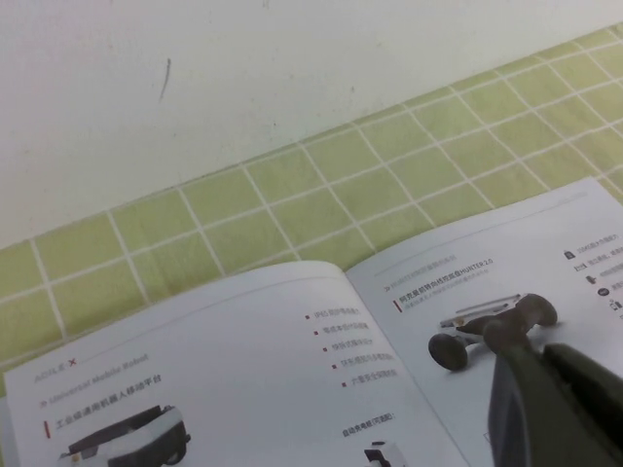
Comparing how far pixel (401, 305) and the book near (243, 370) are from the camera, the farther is pixel (401, 305).
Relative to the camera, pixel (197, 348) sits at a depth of 12.8 in.
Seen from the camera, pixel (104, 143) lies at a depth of 13.7 in.
